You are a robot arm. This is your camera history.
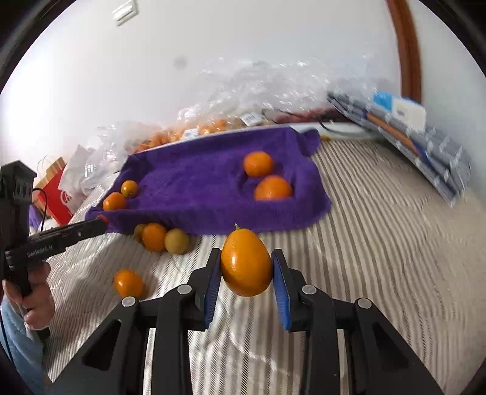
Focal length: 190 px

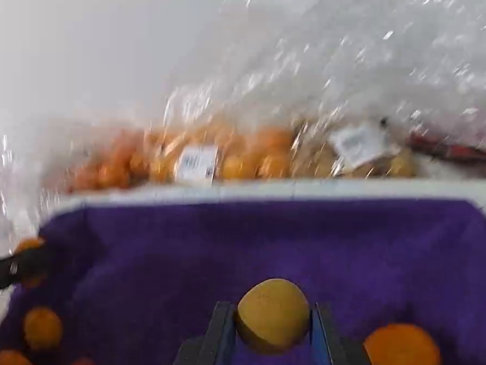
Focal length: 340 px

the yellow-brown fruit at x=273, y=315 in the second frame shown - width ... 1.0 inches
